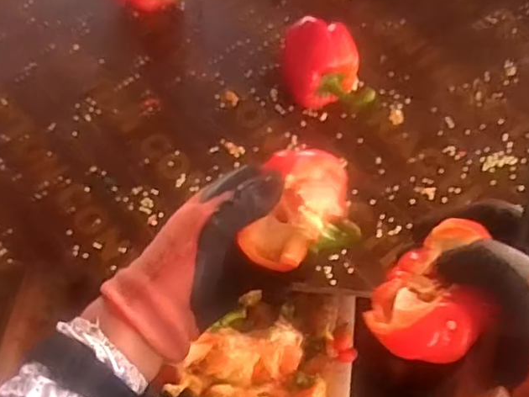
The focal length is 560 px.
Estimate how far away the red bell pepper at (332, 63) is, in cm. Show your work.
Opposite edges: (313, 16), (313, 111)
Real size ≈ 9.7 cm
Size in the image = 111 - 16 = 95 px
Distance from the camera = focal length · real size / size in the image = 560 · 9.7 / 95 = 57.2 cm
